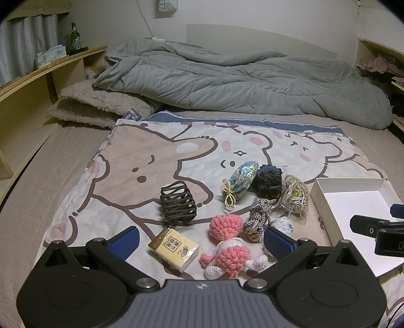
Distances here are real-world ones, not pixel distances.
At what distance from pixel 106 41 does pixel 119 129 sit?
973mm

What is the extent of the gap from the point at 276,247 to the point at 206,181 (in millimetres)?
345

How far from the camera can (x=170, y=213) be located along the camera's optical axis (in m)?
0.34

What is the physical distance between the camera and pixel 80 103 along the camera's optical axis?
62.8 cm

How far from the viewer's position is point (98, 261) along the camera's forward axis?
74 millimetres

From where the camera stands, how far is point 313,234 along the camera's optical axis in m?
0.34

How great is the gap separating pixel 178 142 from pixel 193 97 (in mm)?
289

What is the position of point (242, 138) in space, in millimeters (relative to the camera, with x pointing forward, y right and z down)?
(587, 132, -148)

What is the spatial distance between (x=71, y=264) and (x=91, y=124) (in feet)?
2.55

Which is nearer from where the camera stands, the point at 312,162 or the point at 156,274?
the point at 156,274

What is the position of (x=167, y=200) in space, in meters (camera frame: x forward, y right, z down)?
(0.365, -0.067, 0.032)

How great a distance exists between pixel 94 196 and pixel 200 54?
3.072 ft

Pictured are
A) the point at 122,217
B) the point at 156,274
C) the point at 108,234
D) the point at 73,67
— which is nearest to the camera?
the point at 156,274

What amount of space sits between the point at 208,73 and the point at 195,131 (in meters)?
0.41

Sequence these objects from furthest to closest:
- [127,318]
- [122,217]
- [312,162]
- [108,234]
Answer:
[312,162] → [122,217] → [108,234] → [127,318]

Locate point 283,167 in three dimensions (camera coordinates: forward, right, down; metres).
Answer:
(0.498, 0.230, -0.048)

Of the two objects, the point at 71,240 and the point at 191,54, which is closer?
the point at 71,240

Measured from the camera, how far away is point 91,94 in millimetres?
599

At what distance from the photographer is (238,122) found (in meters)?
0.66

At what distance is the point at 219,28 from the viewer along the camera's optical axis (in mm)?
916

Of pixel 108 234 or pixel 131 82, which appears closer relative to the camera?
pixel 108 234

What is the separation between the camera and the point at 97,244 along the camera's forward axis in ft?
0.28

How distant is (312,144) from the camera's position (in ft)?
1.93
